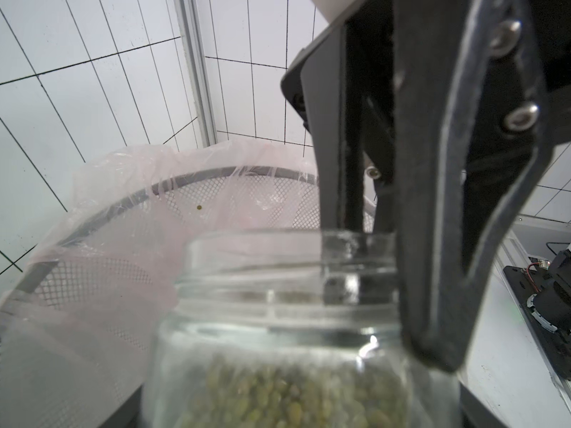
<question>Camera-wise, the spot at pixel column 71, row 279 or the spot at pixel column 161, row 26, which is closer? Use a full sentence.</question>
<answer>Of the two, the spot at pixel column 71, row 279 and the spot at pixel column 161, row 26, the one nearest the camera is the spot at pixel column 71, row 279.</answer>
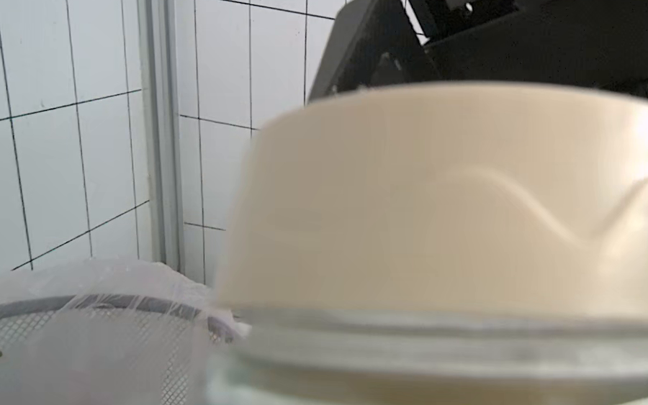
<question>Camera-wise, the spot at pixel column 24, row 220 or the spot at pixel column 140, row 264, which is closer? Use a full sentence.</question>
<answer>Of the two, the spot at pixel column 24, row 220 and the spot at pixel column 140, row 264, the one nearest the camera is the spot at pixel column 140, row 264.</answer>
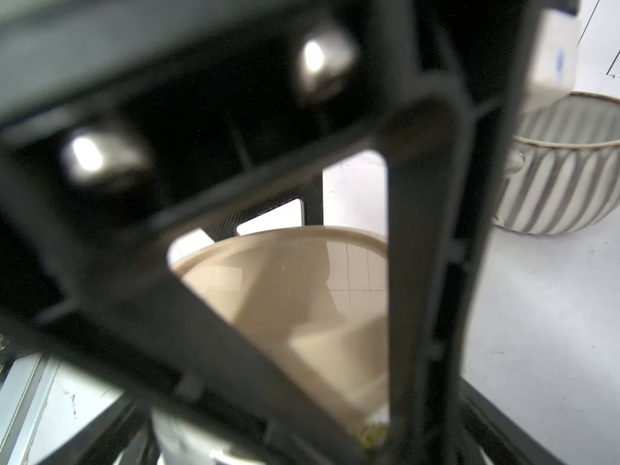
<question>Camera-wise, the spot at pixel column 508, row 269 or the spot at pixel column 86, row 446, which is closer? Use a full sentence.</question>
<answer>Of the two, the spot at pixel column 508, row 269 and the spot at pixel column 86, row 446, the one nearest the camera is the spot at pixel column 86, row 446.</answer>
